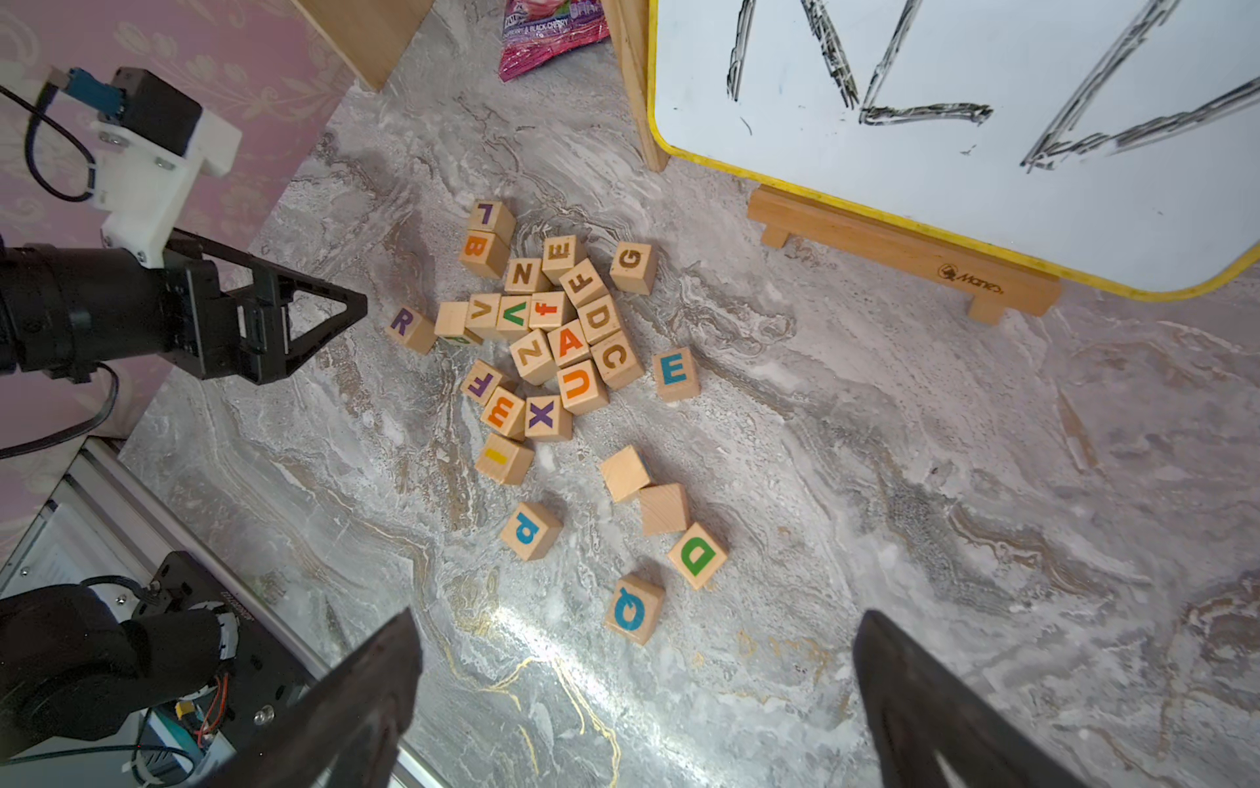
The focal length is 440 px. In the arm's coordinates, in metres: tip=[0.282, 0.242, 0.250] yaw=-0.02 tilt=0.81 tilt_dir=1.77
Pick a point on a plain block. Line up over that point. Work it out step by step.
Plain block: at (665, 508)
Spot straight below the gripper: (704, 575)
Error right in the picture ≈ -0.025 m
Error up in the picture ≈ 0.041 m
Picture right, in the arm's axes = (cos(yaw), sin(yaw)) = (cos(-0.02), sin(-0.02)) = (1.000, -0.020)
Picture up, in the arm's axes = (-sin(yaw), cos(yaw)) = (0.020, 1.000)
Move = error right × picture right + error up × picture up = -0.025 × (1.000, -0.020) + 0.041 × (0.020, 1.000) = (-0.024, 0.042) m
Target = tip + move = (0.282, 0.242) + (-0.024, 0.042) = (0.258, 0.284) m
Distance to move = √((-0.024)² + 0.042²) = 0.048 m
Lined up before the move (within 0.02 m)? 0.048 ≥ 0.02, so no
